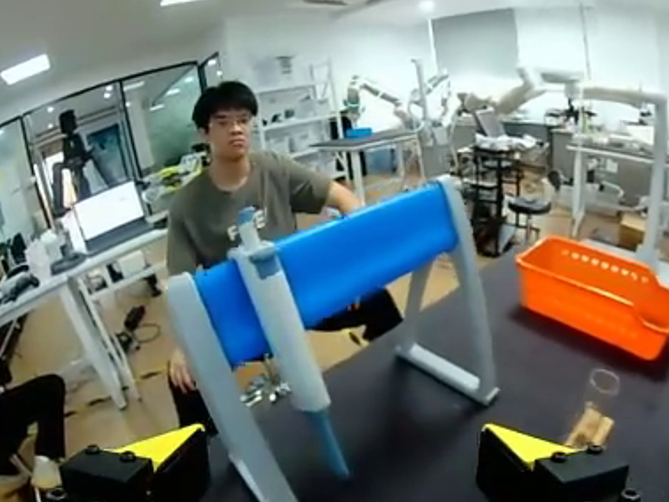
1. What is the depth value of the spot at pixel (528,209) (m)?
2.240
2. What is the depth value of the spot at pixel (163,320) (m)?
2.368
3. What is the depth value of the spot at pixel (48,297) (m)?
1.243
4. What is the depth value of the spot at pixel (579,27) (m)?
3.569
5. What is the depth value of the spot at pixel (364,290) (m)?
0.312
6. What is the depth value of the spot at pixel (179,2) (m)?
3.044
